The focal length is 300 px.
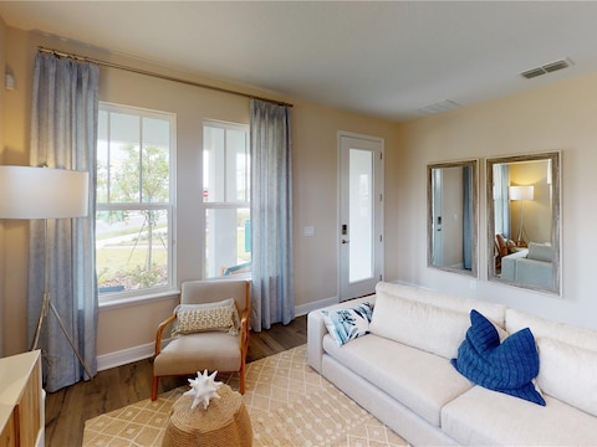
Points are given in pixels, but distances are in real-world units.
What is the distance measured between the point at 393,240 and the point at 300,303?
77.9 inches

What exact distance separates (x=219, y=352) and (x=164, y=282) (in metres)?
1.14

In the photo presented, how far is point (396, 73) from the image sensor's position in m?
3.10

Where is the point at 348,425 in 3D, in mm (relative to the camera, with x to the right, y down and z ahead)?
(323, 1299, 1948)

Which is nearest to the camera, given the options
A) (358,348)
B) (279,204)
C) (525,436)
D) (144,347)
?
(525,436)

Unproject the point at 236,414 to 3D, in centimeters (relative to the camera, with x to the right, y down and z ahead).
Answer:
(-31, 96, 152)

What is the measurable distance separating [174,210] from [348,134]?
2597 millimetres

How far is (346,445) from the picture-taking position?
178 cm

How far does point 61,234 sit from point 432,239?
14.4 ft

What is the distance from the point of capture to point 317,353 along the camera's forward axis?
251cm

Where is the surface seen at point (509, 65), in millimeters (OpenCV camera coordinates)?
(2014, -1514, 2899)

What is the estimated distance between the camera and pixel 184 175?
3.00 metres

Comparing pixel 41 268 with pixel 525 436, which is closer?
pixel 525 436

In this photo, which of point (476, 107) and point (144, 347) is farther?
point (476, 107)

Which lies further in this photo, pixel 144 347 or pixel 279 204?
pixel 279 204

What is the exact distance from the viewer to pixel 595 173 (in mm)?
3089

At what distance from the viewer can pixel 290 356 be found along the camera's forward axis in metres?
2.81

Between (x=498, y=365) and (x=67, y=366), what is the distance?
3009mm

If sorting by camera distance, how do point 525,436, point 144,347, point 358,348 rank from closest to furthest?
point 525,436 < point 358,348 < point 144,347

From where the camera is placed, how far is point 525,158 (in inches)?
140

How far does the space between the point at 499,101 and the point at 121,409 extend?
16.3 feet

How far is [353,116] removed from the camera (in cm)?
438

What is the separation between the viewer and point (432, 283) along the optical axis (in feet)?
14.9
